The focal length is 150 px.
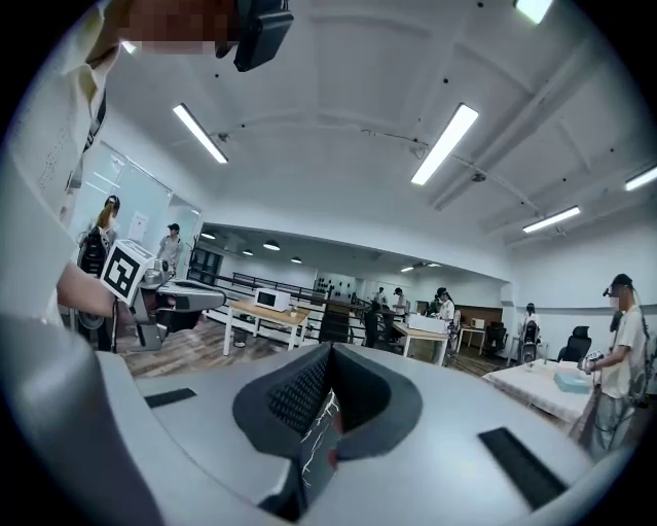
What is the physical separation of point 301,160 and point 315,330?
12.122 feet

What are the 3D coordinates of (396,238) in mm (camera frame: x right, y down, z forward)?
(1443, -532, 3116)

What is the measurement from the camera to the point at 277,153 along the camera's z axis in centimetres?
289.7

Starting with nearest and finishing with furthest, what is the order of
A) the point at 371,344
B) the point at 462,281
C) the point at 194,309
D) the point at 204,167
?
the point at 194,309 → the point at 371,344 → the point at 204,167 → the point at 462,281

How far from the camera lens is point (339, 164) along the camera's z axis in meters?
2.950

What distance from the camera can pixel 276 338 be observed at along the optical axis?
278.1 centimetres

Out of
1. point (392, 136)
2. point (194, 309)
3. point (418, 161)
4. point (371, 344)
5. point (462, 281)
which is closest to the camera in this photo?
point (194, 309)

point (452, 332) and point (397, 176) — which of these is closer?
point (452, 332)

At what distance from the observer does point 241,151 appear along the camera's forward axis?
2829 millimetres

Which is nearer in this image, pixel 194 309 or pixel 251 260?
pixel 194 309

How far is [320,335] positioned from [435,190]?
4009mm

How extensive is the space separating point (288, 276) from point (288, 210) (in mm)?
2188

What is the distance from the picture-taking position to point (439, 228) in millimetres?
3121

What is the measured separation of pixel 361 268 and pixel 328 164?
308.1 centimetres

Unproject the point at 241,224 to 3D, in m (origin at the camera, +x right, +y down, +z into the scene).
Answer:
(-1.975, -0.867, 3.205)

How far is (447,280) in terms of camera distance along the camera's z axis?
4.902 m

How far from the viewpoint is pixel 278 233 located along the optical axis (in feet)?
10.621

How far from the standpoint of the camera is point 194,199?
2.799m

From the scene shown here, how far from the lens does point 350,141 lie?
93.30 inches

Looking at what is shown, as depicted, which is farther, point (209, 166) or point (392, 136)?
point (209, 166)

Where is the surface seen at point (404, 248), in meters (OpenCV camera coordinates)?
(1.618, -0.313, 3.085)

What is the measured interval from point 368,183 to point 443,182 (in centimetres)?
162.4

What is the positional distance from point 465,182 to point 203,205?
5761 millimetres
